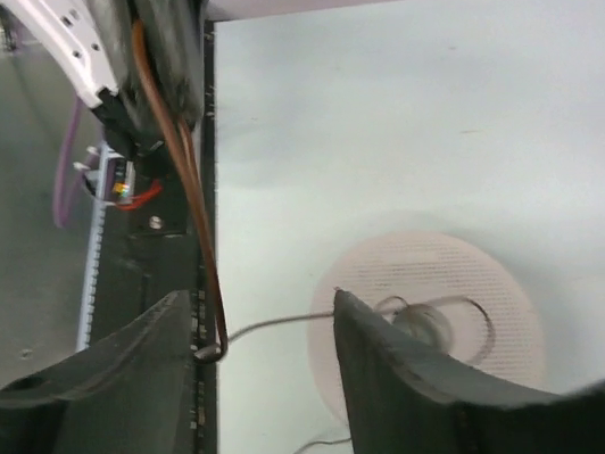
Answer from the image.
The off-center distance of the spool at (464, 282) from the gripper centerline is 182 millimeters to the right.
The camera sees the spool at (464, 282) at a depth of 401 millimeters.
